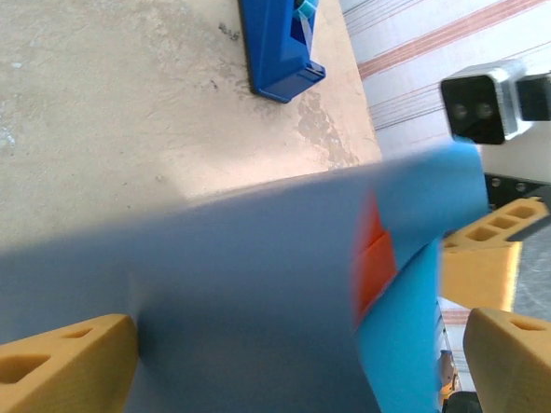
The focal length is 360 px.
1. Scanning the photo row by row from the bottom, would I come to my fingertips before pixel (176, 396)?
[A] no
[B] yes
A
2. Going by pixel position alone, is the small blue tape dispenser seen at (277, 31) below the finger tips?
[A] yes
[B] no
B
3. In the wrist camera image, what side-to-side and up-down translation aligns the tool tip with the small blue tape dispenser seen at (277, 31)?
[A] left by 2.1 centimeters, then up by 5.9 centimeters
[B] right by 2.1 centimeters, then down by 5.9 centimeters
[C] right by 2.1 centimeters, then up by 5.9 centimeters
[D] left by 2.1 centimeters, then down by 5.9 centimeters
A
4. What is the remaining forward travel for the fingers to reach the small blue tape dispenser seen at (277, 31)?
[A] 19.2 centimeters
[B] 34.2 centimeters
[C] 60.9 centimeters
B
